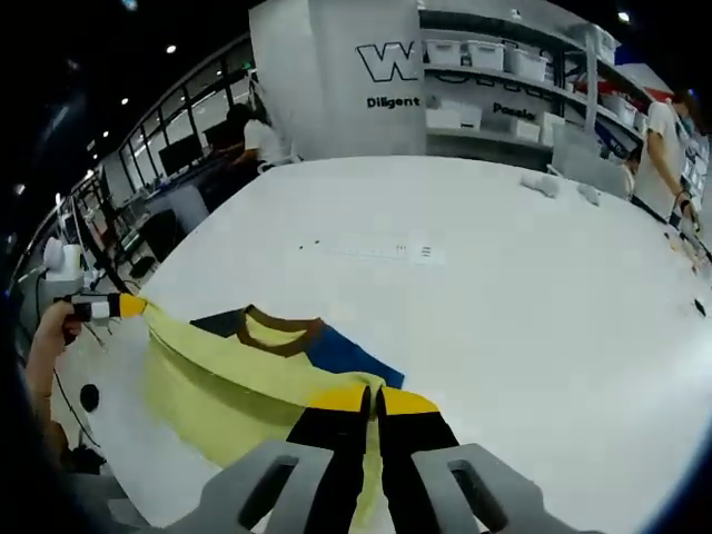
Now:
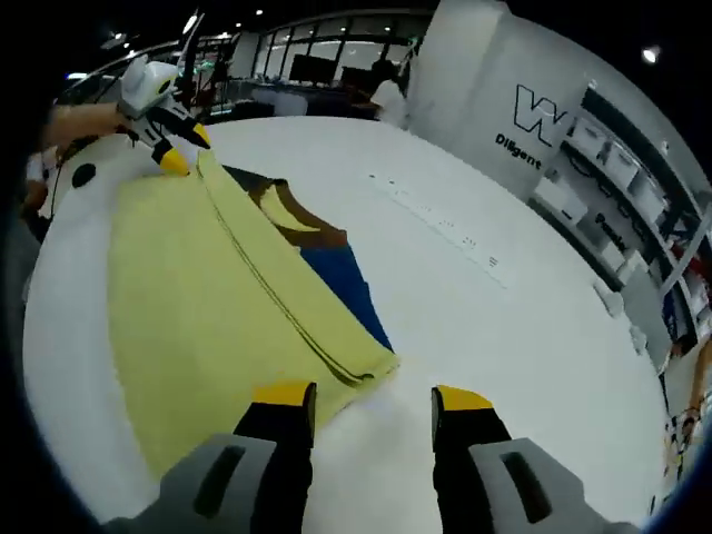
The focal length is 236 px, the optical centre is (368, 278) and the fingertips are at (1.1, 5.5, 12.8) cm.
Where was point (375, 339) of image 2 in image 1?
[385, 380]
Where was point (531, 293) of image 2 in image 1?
[469, 250]
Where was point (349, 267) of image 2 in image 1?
[339, 342]
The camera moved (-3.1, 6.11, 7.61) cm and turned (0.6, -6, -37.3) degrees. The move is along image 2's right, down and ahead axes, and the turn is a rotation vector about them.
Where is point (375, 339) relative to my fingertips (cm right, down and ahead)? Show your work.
Match in image 1: (385, 380)
Lens distortion: too large to triangulate
Depth by eye ≈ 15.5 cm
Right of the camera = (x − centre x) × depth ÷ focal length = (375 − 368) × 15.5 ÷ 236 = 0.5 cm
Down from the camera = (y − centre y) × depth ÷ focal length = (339 − 278) × 15.5 ÷ 236 = 4.0 cm
From the fingertips = (right, down, depth) − fingertips = (0.5, 4.0, 15.5) − (1.1, 5.5, 12.8) = (-0.6, -1.5, 2.7) cm
Would the fingertips close on that exact spot? no
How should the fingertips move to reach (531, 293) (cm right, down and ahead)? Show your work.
Match in image 1: (469, 250)
Lens distortion: too large to triangulate
Depth by eye ≈ 27.6 cm
Right of the camera ≈ 23.0 cm
Down from the camera ≈ 2.1 cm
From the fingertips = (right, down, depth) − fingertips = (23.0, 2.1, 27.6) − (1.1, 5.5, 12.8) = (21.9, -3.4, 14.8) cm
Would the fingertips close on that exact spot? no
